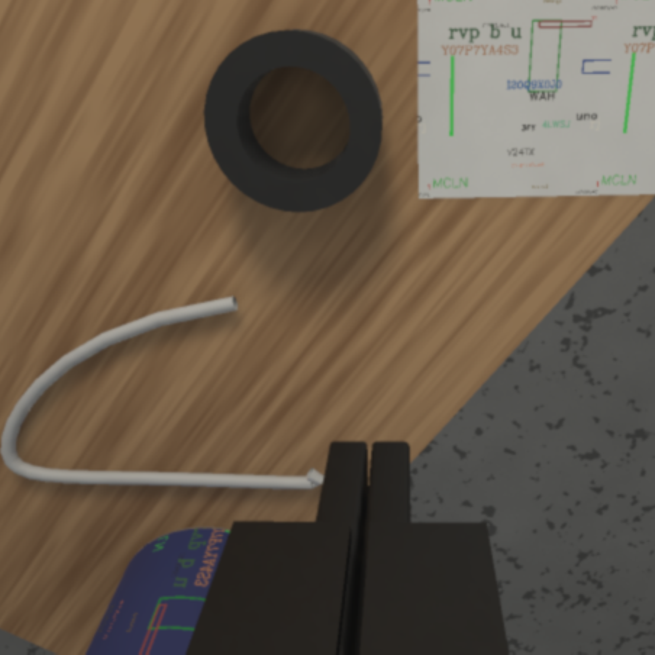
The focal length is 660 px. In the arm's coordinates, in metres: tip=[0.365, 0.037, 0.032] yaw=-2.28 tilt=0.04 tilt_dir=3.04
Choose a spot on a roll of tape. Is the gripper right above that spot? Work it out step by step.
Roll of tape: at (242, 141)
Going straight down, the gripper lands at: (378, 281)
Offset right in the image ≈ -0.039 m
Offset up in the image ≈ 0.050 m
Image right, in the arm's axes = (cos(yaw), sin(yaw)) = (cos(-2.28), sin(-2.28)) = (-0.651, -0.759)
Image up, in the arm's axes = (-sin(yaw), cos(yaw)) = (0.759, -0.651)
Move = offset right × image right + offset up × image up = -0.039 × (-0.651, -0.759) + 0.050 × (0.759, -0.651) = (0.063, -0.003) m
Target = tip + move = (0.365, 0.037) + (0.063, -0.003) = (0.428, 0.034) m
Length of the move = √(0.063² + (-0.003)²) = 0.063 m
Lined up (within 0.02 m)? 0.063 ≥ 0.02, so no
